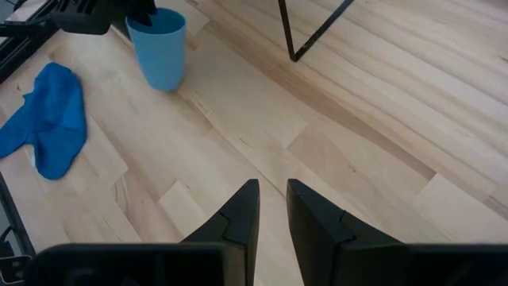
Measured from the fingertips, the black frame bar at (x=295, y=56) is 32.6 centimetres away.
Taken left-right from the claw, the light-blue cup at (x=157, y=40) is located 13.5 centimetres to the left.
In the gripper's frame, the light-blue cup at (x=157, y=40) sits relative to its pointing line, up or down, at 6.5 centimetres up.
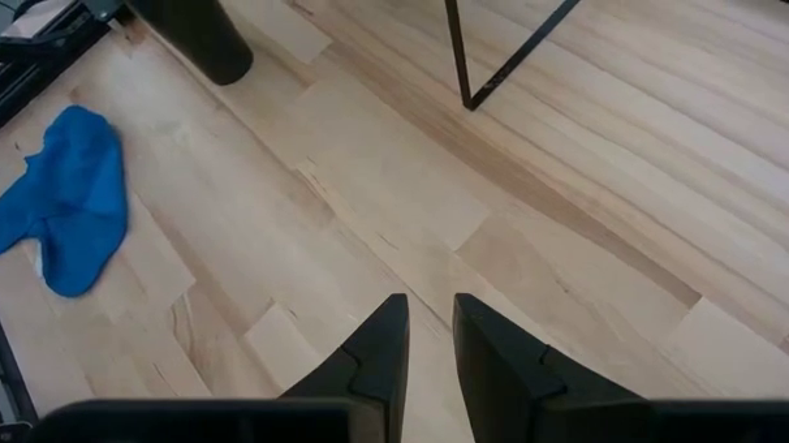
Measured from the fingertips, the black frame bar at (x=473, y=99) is 33.0 centimetres away.
